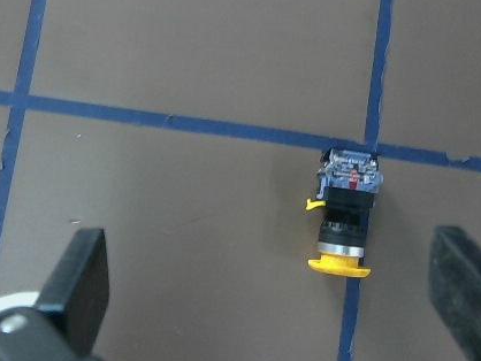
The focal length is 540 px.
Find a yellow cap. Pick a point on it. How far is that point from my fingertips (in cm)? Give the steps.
Where the fingertips would meet: pixel (267, 243), depth ~ 15.9 cm
Yellow cap: pixel (340, 265), depth ~ 33.1 cm
Forward = object depth - fingertip depth = 33.1 - 15.9 = 17.2 cm
Right of the fingertips ~ 5.7 cm
Down from the fingertips ~ 5.5 cm
Total distance = sqrt(forward**2 + right**2 + down**2) = sqrt(17.2**2 + 5.7**2 + 5.5**2) = 18.9 cm
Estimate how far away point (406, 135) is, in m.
0.369
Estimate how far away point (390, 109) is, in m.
0.370
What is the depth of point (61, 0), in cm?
36.5
